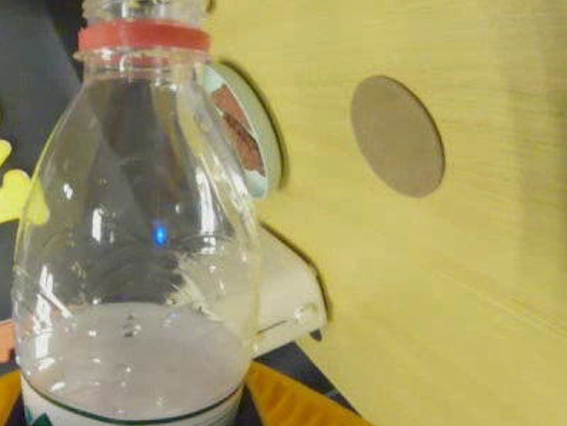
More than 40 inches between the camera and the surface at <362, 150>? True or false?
False.

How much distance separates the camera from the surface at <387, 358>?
Approximately 58.5 centimetres.

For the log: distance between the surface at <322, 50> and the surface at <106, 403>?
Approximately 39.2 centimetres.

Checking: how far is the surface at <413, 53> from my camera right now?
Approximately 31.4 centimetres.

